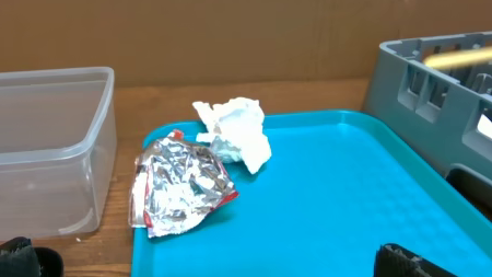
Operator: Relative to the crinkled silver-and-red foil wrapper, tell me if the teal tray at <344, 195> is right or left in the image.
Robot: right
Operator: Would the crinkled silver-and-red foil wrapper be narrow enough for fingers opened to 4 centimeters? Answer yes or no.
Robot: No.
